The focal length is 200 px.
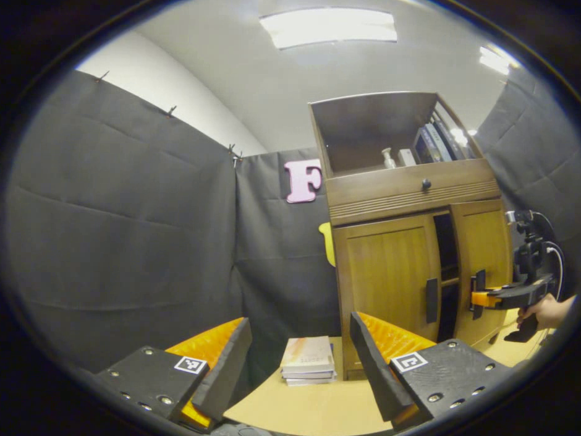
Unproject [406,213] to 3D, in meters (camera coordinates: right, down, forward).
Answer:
(0.324, -0.015, 0.486)

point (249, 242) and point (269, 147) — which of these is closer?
point (249, 242)

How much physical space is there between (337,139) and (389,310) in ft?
3.05

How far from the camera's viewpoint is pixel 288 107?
2325 mm

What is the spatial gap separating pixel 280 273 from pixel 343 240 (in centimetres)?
68.6

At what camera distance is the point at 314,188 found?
50.61 inches

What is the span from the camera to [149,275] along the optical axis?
61.7 cm

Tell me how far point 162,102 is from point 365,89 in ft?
7.55

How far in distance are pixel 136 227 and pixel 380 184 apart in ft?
2.98

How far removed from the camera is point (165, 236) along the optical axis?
756mm

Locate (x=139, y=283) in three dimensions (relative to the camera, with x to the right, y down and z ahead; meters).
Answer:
(-0.583, 0.282, 0.559)

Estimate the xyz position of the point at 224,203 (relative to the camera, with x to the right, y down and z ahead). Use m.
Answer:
(-0.426, -0.108, 1.214)

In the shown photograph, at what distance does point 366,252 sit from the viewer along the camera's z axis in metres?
0.50

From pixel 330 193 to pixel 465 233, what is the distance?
41.8 centimetres

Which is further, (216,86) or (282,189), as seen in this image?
(216,86)

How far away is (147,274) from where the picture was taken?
0.61 metres

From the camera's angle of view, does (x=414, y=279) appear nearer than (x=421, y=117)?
Yes

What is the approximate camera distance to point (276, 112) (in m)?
2.42

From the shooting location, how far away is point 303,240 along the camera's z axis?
1167mm

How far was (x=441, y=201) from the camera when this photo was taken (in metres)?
0.45

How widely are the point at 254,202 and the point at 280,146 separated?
88.76 inches

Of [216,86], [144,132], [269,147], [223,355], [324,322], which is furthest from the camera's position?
[269,147]

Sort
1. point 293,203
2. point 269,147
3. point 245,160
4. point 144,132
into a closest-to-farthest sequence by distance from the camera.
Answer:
point 144,132 → point 293,203 → point 245,160 → point 269,147
